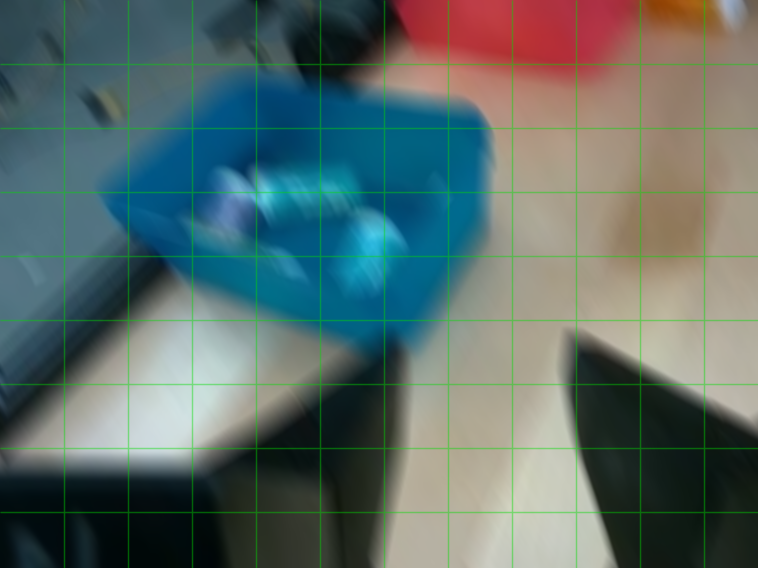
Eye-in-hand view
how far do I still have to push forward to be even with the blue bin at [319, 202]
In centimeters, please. Roughly 23.8 cm.
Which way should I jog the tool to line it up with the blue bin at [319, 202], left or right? Left.
